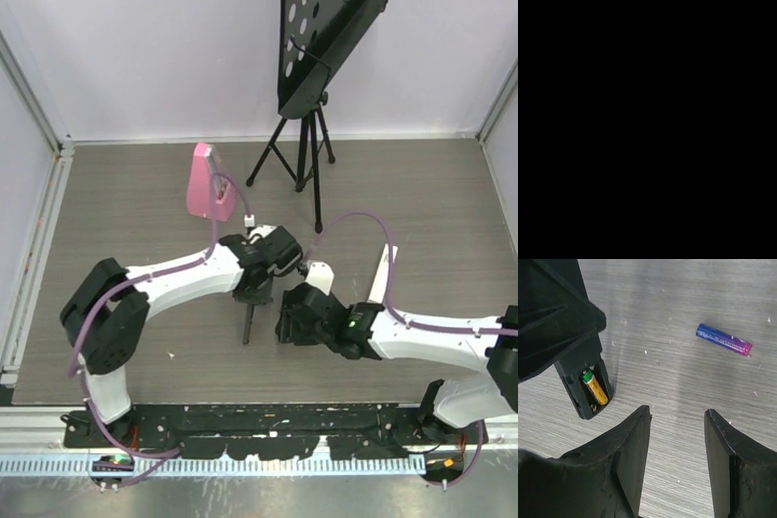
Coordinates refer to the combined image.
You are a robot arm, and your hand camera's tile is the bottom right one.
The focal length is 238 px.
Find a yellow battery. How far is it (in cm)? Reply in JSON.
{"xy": [595, 390], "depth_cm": 20.0}
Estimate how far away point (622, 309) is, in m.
0.210
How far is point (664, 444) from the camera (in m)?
0.223
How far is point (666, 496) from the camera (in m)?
0.234
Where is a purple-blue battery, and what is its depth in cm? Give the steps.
Pixel: (723, 339)
Endpoints: (697, 328), (750, 351)
Size in the image = sqrt((750 - 697)^2 + (351 - 328)^2) = 58 px
Real size ≈ 4.3 cm
Distance from the camera = focal length * real size / size in the image = 238 * 4.3 / 58 = 17.6 cm
